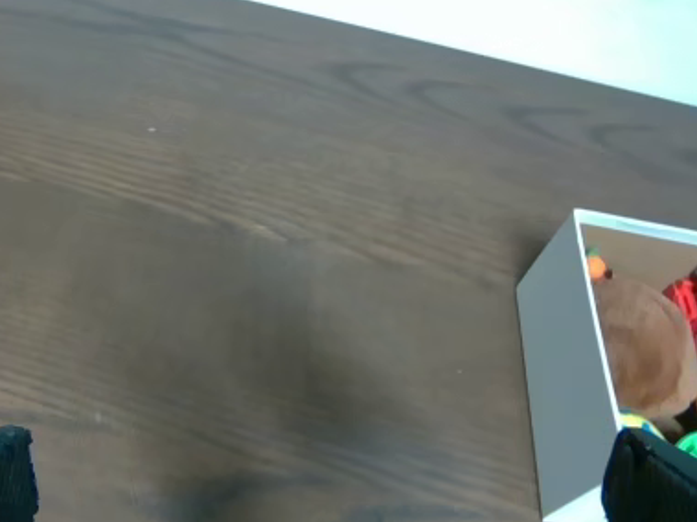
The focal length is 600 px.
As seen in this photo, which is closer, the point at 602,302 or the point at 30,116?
the point at 602,302

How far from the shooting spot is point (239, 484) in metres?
0.372

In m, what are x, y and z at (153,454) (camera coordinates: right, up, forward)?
(-0.123, -0.122, 0.371)

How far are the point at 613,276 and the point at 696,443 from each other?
137 millimetres

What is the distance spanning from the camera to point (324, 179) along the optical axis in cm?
54.3

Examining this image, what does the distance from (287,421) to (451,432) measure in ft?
0.375

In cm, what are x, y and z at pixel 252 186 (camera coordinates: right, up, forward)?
(-8.5, 6.6, 52.1)

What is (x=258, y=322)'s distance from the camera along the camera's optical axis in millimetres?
442

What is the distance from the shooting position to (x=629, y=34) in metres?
0.672

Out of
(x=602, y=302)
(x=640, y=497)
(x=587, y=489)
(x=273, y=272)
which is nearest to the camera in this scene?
(x=640, y=497)

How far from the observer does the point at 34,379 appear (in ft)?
1.252

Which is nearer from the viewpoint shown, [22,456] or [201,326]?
[22,456]

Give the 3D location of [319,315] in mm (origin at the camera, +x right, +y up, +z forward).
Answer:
(-23, -41, 457)

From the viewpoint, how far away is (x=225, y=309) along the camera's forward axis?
17.42 inches

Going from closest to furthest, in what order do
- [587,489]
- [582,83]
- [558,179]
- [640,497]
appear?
[640,497] → [587,489] → [558,179] → [582,83]

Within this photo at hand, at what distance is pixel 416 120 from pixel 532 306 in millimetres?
244

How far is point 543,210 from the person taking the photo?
1.886 ft

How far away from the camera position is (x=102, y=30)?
613mm

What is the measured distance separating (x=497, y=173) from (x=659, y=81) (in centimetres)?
27.7

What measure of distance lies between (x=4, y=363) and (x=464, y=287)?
0.347 metres

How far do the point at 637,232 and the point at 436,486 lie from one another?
22.8 cm

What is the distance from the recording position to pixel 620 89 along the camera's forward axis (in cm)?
72.6

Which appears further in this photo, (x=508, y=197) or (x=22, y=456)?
(x=508, y=197)
